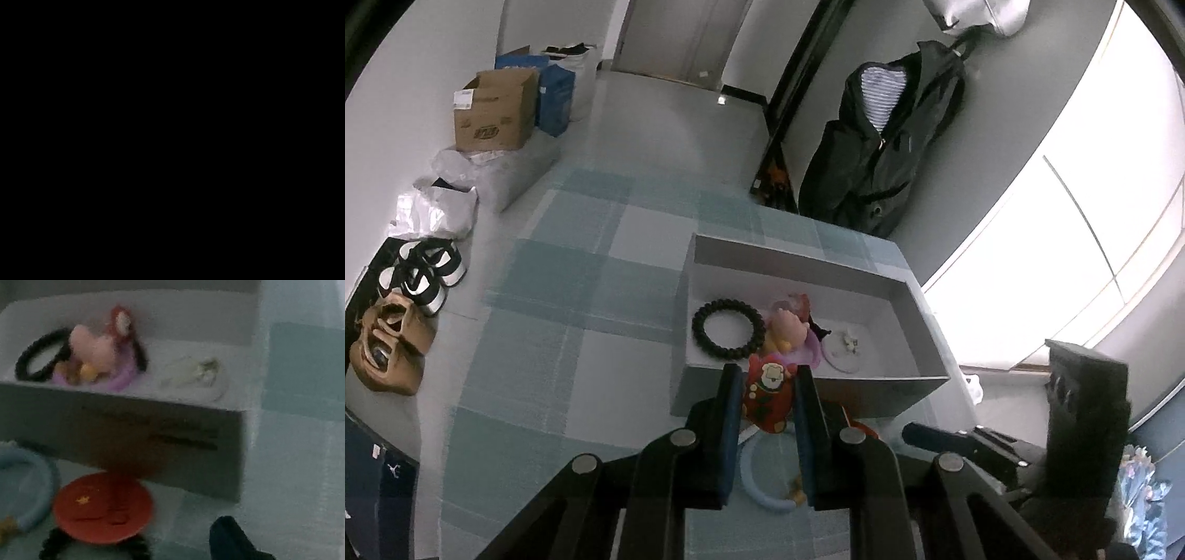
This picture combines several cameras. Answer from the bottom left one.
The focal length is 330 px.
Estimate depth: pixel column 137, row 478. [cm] 14.7 cm.
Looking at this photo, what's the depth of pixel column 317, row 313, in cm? 19.5 cm.
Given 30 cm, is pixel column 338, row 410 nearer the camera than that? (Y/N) Y.
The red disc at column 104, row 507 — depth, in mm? 133 mm.
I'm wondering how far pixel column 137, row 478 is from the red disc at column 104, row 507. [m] 0.022 m.
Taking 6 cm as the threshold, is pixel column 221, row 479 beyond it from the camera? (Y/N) Y.
